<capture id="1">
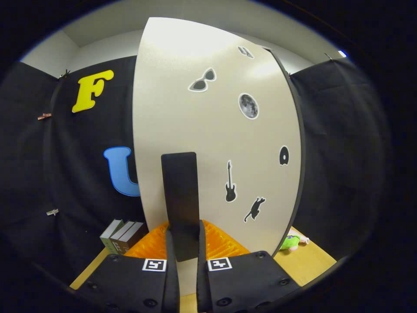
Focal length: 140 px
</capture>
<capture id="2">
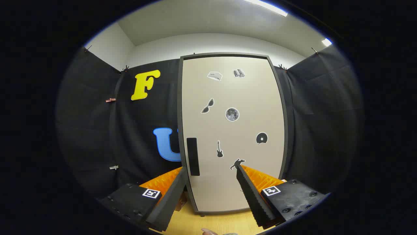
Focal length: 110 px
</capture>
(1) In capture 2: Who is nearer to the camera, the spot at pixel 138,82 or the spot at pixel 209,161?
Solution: The spot at pixel 209,161.
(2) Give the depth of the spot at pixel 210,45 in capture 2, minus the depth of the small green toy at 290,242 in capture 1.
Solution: 47.4 cm.
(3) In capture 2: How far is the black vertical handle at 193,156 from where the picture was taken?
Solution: 34.5 cm.
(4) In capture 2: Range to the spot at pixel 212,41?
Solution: 92.5 cm.
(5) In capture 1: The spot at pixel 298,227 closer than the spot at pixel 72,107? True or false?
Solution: False.
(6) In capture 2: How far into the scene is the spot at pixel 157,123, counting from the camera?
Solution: 76.1 cm.
